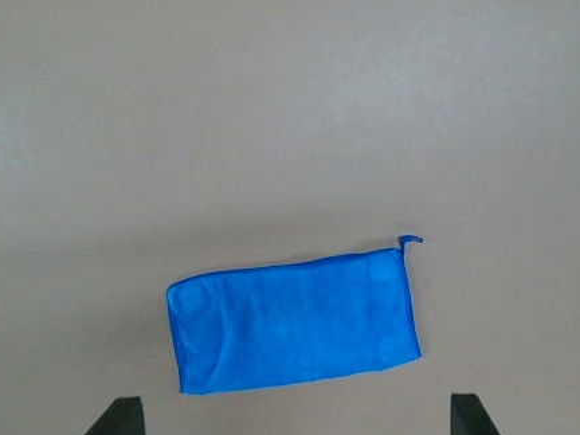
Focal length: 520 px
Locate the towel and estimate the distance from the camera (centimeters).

<293, 321>, 62.8 centimetres

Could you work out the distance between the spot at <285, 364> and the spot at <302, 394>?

4.5 centimetres

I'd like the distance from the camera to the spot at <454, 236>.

59.6 centimetres

